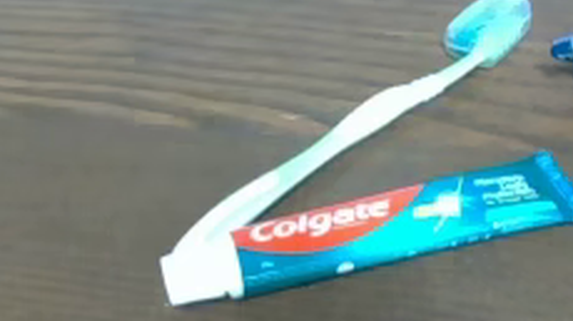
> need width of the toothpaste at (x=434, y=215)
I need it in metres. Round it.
0.02
